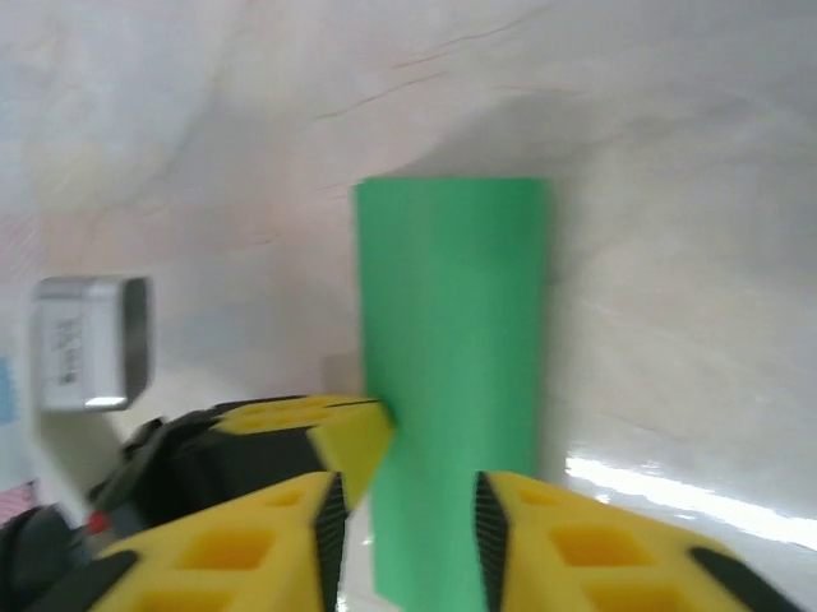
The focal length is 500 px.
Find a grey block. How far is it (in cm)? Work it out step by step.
Position in the image: (89, 342)
Opposite edges: (91, 277), (91, 411)
Size in pixels = 411 - 277 = 134 px
Physical size: about 4.2 cm
Distance = focal length * physical size / size in pixels = 500 * 4.2 / 134 = 15.7 cm
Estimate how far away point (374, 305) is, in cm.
19.8
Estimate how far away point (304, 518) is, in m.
0.071
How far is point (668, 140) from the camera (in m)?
0.126
